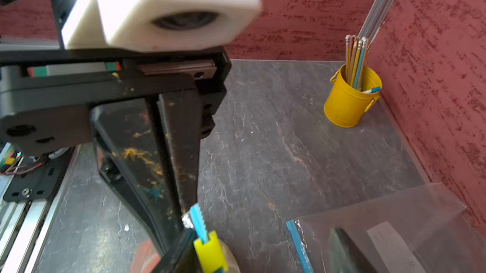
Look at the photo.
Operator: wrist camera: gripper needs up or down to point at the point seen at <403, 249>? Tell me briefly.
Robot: The answer is down.
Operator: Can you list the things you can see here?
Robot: I can see a black and white robot gripper, a small yellow bucket holding thin sticks, a clear plastic sheet or bag, and a grey surface beside reddish walls.
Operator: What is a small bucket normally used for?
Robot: Holding or carrying things
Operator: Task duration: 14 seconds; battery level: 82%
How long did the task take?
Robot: The task took 14 seconds.
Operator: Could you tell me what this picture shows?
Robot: It shows a close-up of a robot gripper over a grey tabletop, with a yellow bucket of thin sticks and a piece of clear plastic near a reddish wall.
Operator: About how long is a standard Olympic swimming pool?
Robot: A standard Olympic swimming pool is 50 metres long.
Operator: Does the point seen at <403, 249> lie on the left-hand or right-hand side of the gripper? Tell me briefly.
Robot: Looks like right.
